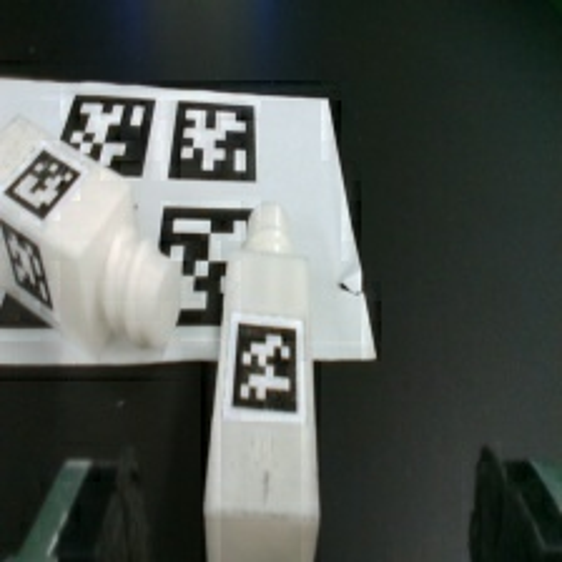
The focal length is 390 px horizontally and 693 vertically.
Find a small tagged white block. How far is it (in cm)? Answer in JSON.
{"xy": [262, 503], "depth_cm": 10.5}
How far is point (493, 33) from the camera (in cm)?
34.2
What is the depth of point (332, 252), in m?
0.199
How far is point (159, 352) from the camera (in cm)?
16.3
